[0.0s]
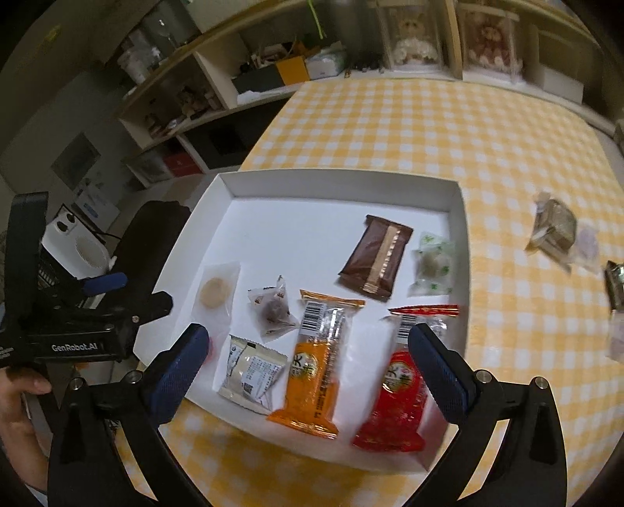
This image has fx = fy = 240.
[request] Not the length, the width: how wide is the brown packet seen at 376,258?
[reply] approx. 4.9 centimetres
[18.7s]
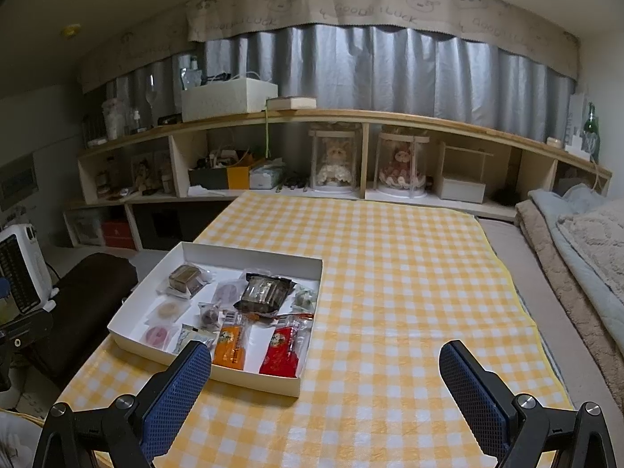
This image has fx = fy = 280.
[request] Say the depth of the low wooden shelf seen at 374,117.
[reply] approx. 72.1 centimetres
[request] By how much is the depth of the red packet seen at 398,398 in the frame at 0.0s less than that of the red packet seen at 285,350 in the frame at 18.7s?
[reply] 21.6 centimetres
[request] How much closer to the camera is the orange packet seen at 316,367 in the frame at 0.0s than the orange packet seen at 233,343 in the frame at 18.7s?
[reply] 18.8 centimetres
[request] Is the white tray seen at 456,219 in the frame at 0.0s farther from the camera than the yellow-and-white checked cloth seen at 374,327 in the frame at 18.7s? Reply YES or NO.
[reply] NO
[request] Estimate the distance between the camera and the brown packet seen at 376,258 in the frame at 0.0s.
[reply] approx. 23.1 centimetres
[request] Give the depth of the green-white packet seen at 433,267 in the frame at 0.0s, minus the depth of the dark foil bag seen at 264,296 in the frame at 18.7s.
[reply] -24.2 centimetres
